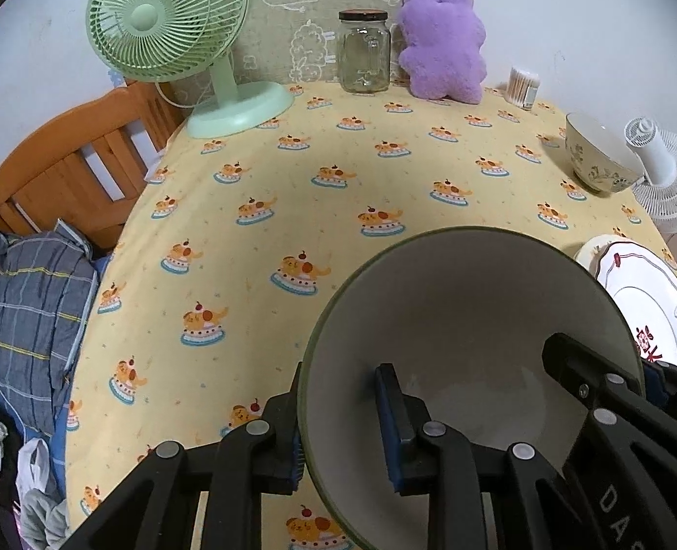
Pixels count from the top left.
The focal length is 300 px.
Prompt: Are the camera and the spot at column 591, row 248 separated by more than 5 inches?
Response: Yes

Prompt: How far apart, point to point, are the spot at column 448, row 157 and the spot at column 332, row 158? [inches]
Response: 5.1 inches

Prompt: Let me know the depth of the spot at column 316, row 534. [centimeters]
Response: 12.3 centimeters

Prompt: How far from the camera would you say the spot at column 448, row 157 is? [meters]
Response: 0.299 meters

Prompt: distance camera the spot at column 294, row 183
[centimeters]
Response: 28.2 centimeters

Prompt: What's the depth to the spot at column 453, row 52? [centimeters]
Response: 32.3 centimeters

